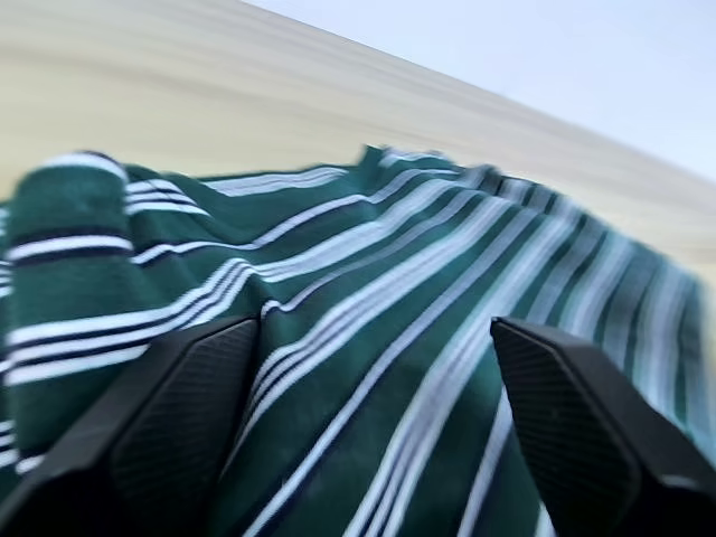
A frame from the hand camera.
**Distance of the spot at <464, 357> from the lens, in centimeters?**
11.9 cm.

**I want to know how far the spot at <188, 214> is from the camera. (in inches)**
4.6 in.

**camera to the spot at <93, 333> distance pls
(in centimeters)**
8.1 cm.

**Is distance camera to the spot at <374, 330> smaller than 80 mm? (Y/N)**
N.

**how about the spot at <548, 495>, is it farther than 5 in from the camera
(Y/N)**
N.

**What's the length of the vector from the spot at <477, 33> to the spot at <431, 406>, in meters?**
0.627 m.

